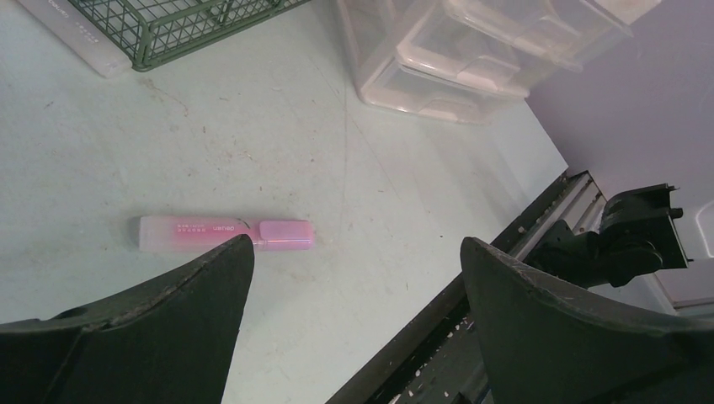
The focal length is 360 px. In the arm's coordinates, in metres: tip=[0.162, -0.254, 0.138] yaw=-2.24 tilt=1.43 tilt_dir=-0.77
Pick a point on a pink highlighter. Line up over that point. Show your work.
Pink highlighter: pixel (169, 233)
Where the gripper would land: (249, 310)
Offset right in the image ≈ -0.061 m
Offset up in the image ≈ 0.038 m
Image right, in the arm's axes = (cos(yaw), sin(yaw)) = (cos(-2.24), sin(-2.24)) = (-0.620, -0.784)
Image up, in the arm's axes = (-sin(yaw), cos(yaw)) = (0.784, -0.620)
Move = offset right * image right + offset up * image up = -0.061 * (-0.620, -0.784) + 0.038 * (0.784, -0.620) = (0.068, 0.024) m
Goal = tip + move = (0.162, -0.254) + (0.068, 0.024) = (0.230, -0.230) m
Length of the move = sqrt(0.068^2 + 0.024^2) = 0.072 m
Lined up already (within 0.02 m)? 0.072 >= 0.02, so no
